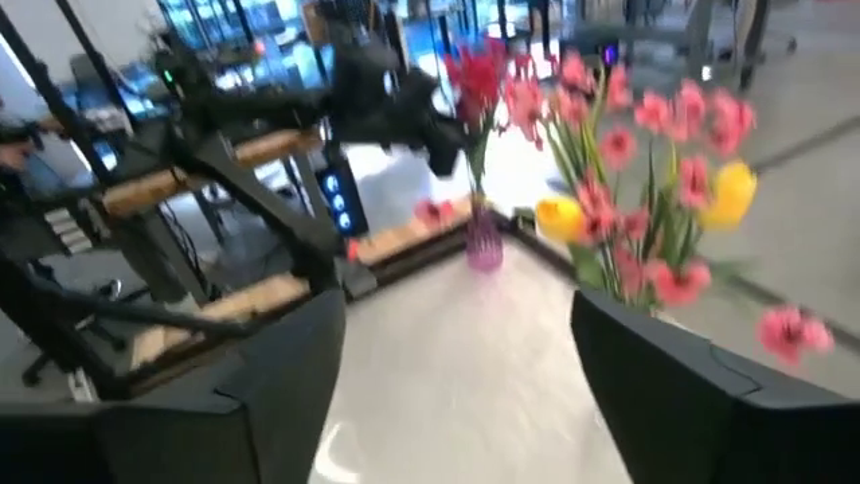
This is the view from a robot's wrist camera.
### Camera-frame coordinates of the purple vase (x right, y down, z forward), in centimetres?
(10.4, 1.7, 79.7)

### Estimate the camera-relative 3D coordinates of the blossom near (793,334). Units: centimetres. Axes: x right, y down, z forward.
(20.3, 5.3, 24.0)

### Determine the vector, in centimetres, from the camera's origin to the yellow bud flower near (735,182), with components along x right, y down, z forward.
(21.4, -3.9, 30.0)

